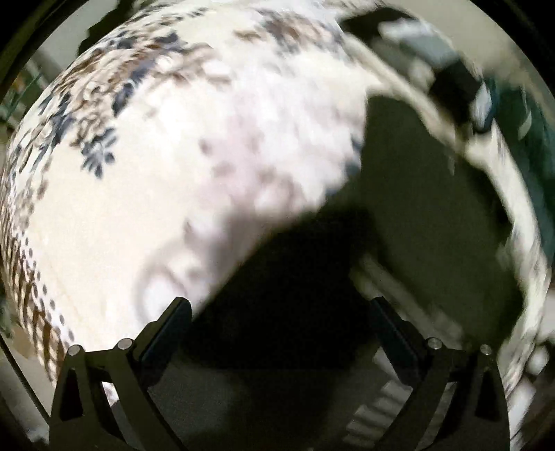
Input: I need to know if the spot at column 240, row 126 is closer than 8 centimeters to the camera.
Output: No.
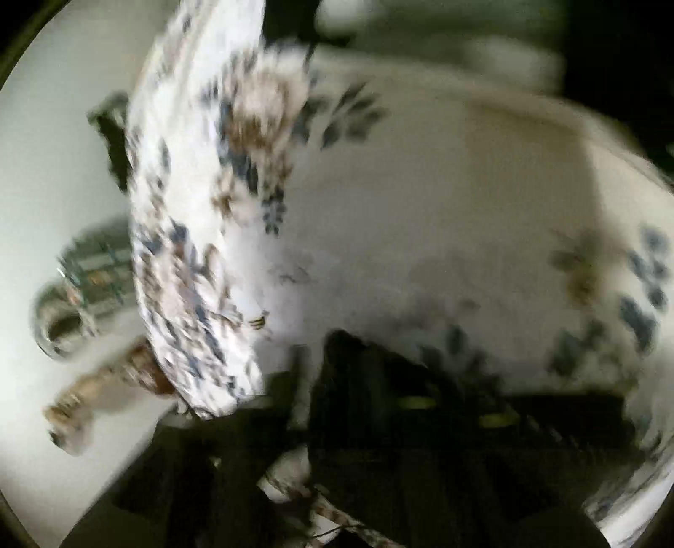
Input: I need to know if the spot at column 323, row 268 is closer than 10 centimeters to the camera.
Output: No.
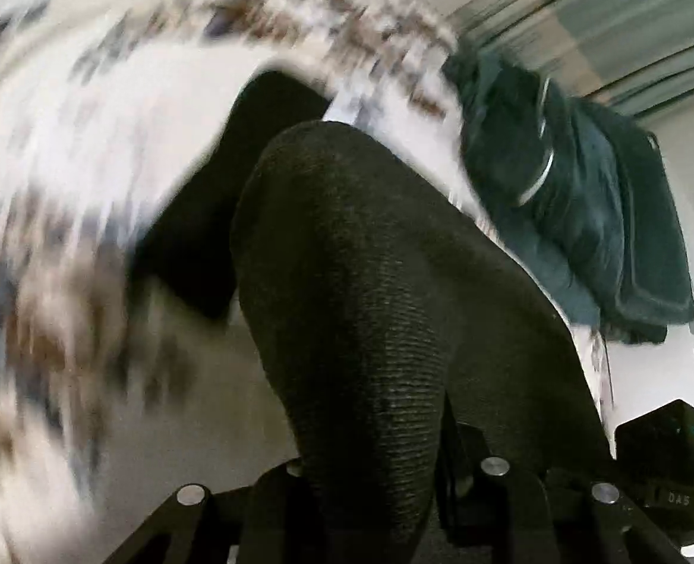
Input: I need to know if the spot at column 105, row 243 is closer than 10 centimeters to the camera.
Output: No.
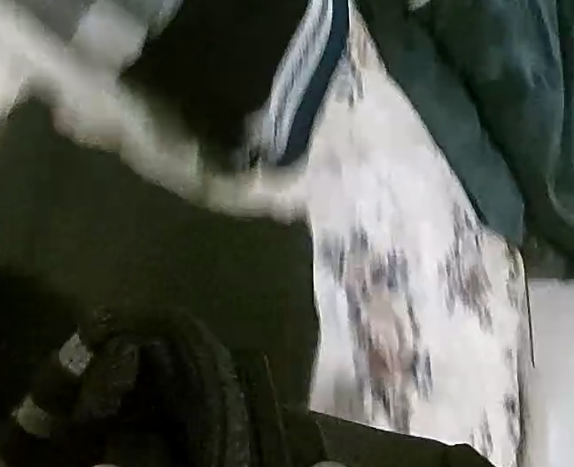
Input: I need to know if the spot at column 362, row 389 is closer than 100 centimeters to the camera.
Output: Yes.
